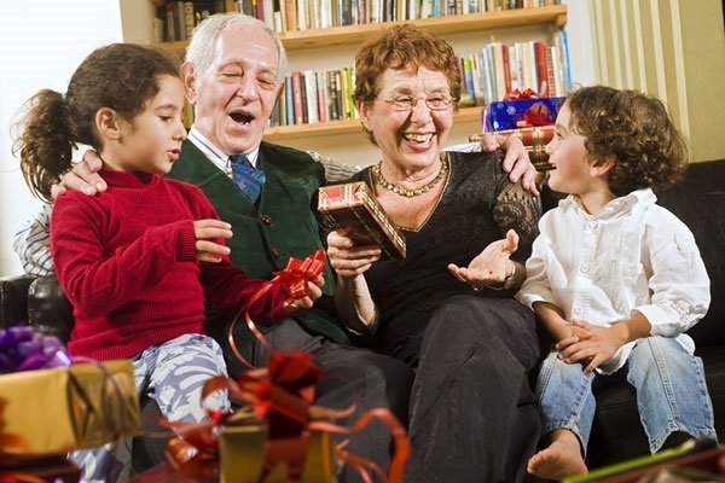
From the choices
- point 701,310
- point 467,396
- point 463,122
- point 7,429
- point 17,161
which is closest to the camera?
point 7,429

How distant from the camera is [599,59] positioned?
4109 mm

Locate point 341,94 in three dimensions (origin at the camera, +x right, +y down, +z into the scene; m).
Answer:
(-0.09, -0.66, 4.67)

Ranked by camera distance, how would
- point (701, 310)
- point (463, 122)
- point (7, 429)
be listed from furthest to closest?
point (463, 122) → point (701, 310) → point (7, 429)

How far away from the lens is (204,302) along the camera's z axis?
6.79 feet

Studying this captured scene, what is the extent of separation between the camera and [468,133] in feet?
15.3

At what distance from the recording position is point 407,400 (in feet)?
5.94

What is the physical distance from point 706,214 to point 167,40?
116 inches

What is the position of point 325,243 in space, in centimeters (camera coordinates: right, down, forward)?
(-8, 0, 226)

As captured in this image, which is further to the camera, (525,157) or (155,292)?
(525,157)

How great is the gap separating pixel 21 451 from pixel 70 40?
323cm

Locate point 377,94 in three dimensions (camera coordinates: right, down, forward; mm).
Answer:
(33, -318, 2254)

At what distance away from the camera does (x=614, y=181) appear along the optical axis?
2.20m

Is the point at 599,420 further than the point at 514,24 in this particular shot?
No

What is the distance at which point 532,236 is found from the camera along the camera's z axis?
2229 mm

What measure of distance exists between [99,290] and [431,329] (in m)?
0.56

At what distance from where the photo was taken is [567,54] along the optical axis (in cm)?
448

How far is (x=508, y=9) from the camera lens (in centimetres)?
454

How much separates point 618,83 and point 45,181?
242cm

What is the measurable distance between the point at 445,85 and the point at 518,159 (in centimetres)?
23

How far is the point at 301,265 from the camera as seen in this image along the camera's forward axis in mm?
1886

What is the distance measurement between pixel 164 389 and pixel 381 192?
0.75 meters

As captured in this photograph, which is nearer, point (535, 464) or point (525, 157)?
point (535, 464)
